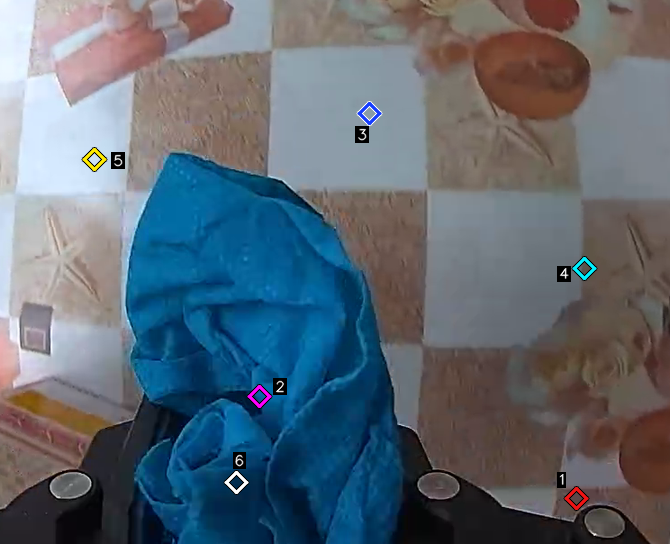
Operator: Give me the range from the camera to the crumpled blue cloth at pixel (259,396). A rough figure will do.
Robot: 8cm
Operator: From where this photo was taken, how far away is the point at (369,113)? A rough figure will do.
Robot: 22cm
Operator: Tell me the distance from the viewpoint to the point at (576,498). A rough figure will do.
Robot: 22cm
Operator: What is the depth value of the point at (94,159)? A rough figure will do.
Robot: 24cm
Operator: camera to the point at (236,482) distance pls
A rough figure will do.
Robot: 7cm
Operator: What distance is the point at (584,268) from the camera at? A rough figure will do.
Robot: 21cm
